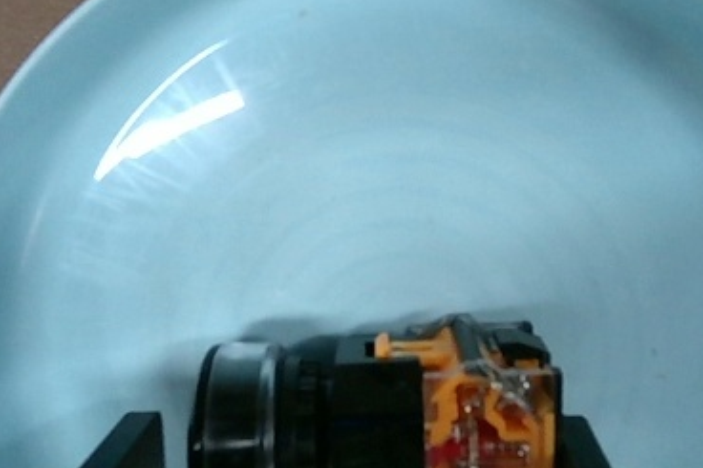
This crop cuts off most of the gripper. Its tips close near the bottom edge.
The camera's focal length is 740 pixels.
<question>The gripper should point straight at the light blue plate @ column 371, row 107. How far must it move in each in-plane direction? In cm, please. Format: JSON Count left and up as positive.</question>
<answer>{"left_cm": -0.4, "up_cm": 7.9}</answer>
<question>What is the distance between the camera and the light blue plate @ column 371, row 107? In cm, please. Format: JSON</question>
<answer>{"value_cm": 14.6}</answer>
